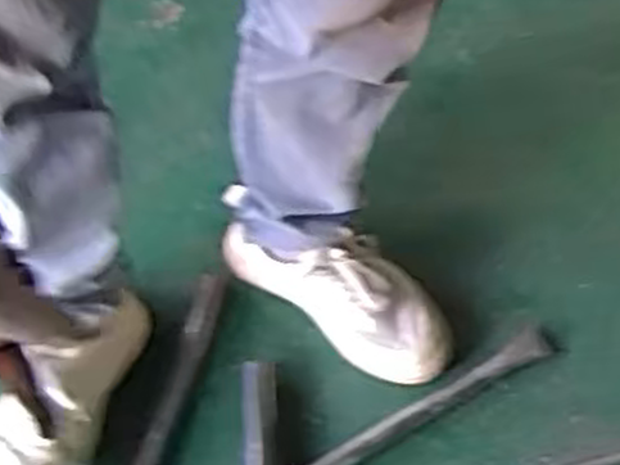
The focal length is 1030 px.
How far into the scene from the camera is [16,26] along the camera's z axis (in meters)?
0.698

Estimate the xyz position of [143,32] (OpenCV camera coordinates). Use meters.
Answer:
(-0.206, -0.245, 1.303)

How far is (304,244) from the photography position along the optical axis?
40.32 inches

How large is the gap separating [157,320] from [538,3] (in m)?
0.628

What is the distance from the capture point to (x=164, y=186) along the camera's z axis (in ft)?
3.872

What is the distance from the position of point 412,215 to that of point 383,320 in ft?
0.885

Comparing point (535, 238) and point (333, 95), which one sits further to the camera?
point (535, 238)

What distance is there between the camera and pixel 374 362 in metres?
1.056

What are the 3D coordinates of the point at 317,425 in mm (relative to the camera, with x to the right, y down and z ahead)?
(8, 196, 1033)

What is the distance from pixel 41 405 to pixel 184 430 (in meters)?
0.457

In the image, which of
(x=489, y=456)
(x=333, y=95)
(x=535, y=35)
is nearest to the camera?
(x=333, y=95)

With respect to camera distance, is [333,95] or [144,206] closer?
[333,95]

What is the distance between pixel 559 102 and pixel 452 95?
0.154 m

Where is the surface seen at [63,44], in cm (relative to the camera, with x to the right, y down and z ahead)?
(-16.9, -12.8, 72.3)

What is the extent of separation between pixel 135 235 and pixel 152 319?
0.314 feet

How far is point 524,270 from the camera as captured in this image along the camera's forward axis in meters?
1.122

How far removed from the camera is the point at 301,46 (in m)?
0.779

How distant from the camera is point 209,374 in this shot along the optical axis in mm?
1095

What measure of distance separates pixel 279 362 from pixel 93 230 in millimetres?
259

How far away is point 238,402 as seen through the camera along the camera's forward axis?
43.06 inches

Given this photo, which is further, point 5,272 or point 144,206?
point 144,206

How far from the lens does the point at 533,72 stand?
1277 millimetres

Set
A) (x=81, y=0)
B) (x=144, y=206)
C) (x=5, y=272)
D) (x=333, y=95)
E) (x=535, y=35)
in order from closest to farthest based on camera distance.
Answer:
1. (x=5, y=272)
2. (x=81, y=0)
3. (x=333, y=95)
4. (x=144, y=206)
5. (x=535, y=35)
